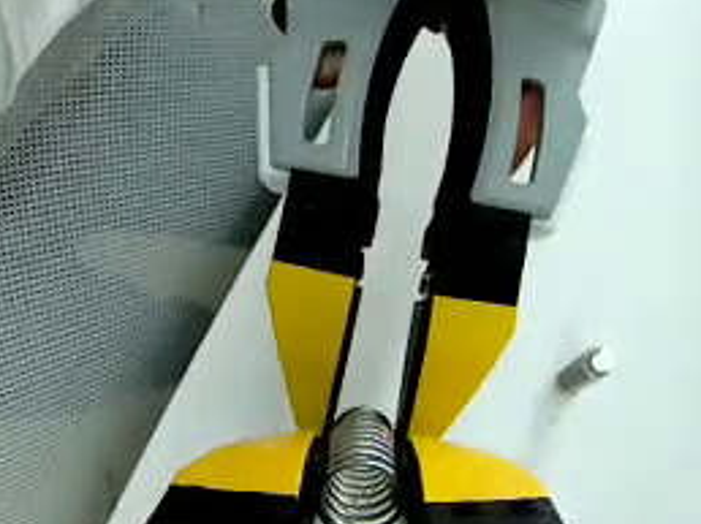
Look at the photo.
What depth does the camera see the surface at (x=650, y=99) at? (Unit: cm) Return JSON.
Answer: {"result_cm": 36.0}
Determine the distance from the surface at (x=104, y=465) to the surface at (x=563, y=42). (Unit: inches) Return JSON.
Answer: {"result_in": 13.0}
